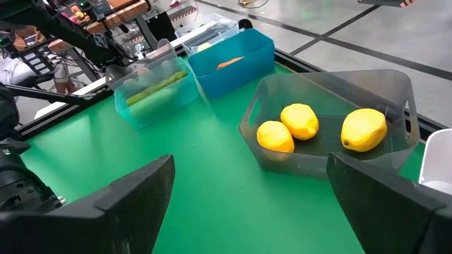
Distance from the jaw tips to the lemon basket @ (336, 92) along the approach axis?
Around 0.269 metres forward.
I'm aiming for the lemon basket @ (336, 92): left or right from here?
Pretty sure it's right.
